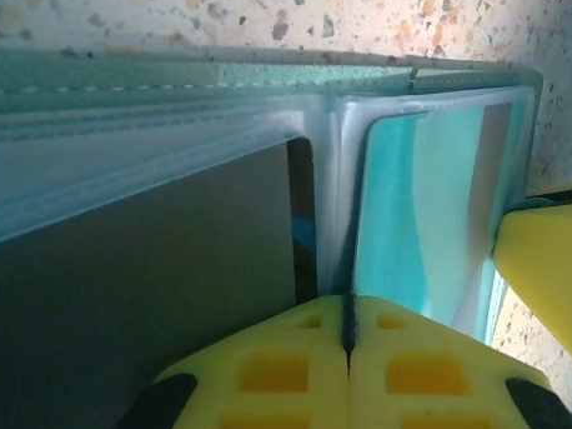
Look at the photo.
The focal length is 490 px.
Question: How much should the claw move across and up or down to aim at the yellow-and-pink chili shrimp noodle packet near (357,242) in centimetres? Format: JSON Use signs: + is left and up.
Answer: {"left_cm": null, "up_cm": null}

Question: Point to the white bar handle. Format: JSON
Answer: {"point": null}

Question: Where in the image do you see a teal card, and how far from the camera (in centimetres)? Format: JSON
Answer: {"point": [425, 208], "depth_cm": 10.7}

